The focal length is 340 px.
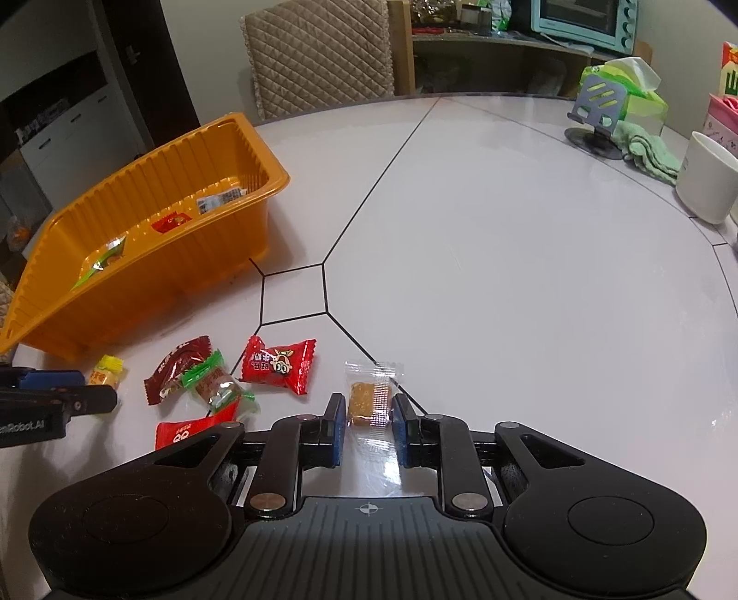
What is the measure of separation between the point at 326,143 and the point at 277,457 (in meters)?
0.38

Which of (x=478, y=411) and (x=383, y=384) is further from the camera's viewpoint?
(x=478, y=411)

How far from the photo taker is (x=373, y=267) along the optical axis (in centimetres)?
24.0

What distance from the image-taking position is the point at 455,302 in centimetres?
21.4

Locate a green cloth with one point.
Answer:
(650,153)

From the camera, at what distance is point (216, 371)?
18.5cm

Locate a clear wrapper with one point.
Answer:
(369,397)

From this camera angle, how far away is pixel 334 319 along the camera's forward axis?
217mm

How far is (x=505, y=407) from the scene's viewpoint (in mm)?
170

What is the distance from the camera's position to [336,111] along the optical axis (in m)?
0.44

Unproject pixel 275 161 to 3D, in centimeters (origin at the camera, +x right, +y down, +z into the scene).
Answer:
(-6.4, -11.0, 21.8)

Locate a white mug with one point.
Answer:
[708,177]

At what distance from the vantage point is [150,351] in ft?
0.72

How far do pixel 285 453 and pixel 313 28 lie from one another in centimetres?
110.5

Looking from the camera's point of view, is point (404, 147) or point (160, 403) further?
point (404, 147)

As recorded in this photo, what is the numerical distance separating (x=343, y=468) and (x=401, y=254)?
152 millimetres

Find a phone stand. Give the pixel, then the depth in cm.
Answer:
(597,111), 28.9 cm

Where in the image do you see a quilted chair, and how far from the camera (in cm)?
(318, 51), 79.1 cm

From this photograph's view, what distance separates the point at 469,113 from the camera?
15.75 inches

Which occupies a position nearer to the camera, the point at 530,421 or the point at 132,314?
the point at 530,421

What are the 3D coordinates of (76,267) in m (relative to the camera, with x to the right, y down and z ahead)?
(-0.333, -0.059, 0.289)

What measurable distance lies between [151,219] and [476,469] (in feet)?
1.32
